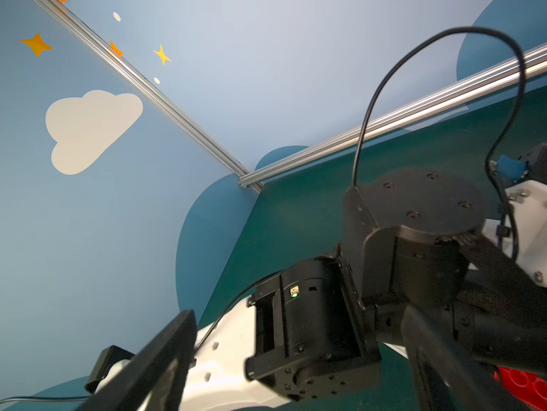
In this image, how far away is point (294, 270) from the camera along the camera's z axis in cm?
17.4

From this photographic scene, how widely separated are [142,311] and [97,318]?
104 mm

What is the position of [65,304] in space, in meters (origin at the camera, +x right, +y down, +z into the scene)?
(-0.529, 0.233, 0.649)

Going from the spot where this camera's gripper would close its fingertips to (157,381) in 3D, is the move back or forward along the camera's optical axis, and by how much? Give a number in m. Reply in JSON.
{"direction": "back", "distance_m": 0.021}

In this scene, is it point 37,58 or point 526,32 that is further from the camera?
point 37,58

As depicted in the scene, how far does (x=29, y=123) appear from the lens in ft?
2.075

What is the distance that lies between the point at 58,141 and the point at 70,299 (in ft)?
1.303

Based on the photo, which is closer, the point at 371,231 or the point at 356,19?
the point at 371,231

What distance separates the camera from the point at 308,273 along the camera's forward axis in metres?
0.166

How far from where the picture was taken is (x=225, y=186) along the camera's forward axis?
95.8 centimetres

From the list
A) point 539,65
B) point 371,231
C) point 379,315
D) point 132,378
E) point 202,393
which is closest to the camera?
point 132,378

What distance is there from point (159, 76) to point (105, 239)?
0.496 m

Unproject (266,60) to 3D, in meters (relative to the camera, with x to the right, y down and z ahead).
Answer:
(-0.016, -0.341, 0.557)

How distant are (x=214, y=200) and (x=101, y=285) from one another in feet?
1.339

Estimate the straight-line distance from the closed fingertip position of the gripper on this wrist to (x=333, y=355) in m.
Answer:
0.065

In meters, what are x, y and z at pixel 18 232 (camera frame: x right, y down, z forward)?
(-0.608, 0.058, 0.606)

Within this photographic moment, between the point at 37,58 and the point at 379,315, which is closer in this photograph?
the point at 379,315

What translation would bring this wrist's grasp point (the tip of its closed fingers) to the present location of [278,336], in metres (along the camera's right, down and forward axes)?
(-0.002, 0.035, 0.059)

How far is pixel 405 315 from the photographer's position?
0.300 ft

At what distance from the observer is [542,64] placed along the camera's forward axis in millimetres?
310

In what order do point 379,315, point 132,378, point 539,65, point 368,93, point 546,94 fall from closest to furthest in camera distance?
1. point 132,378
2. point 379,315
3. point 539,65
4. point 546,94
5. point 368,93

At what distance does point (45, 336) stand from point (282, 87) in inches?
32.45

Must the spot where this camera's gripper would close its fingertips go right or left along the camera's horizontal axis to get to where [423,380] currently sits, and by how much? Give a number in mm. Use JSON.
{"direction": "right", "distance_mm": 47}

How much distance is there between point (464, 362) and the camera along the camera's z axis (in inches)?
2.53

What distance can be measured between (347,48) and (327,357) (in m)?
0.523

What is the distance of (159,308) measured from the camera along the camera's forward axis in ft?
2.552

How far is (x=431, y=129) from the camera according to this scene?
19.71 inches
